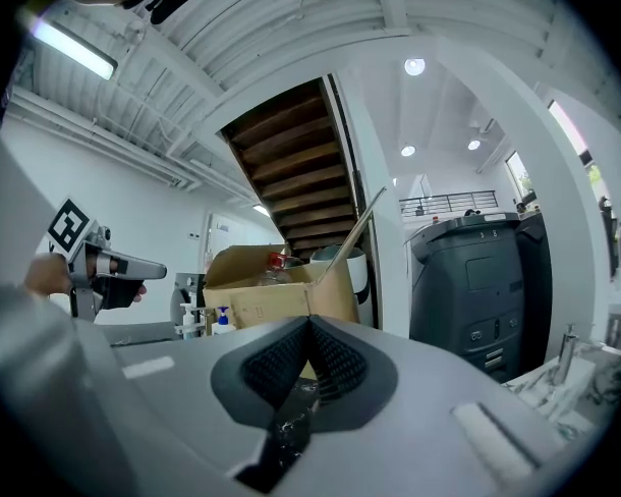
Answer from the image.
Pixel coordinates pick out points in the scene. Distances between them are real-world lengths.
How far is the spot at pixel (418, 146) located from the spot at pixel (295, 160)? A rough figure will do.

Estimated: 498 cm.

What is the direct line distance between the spot at pixel (316, 133) and the spot at pixel (443, 341)? A rough figure will do.

I'd say 187 cm.

Please report the distance between the lens and the spot at pixel (299, 100). A rough figure will do.

About 112 cm.

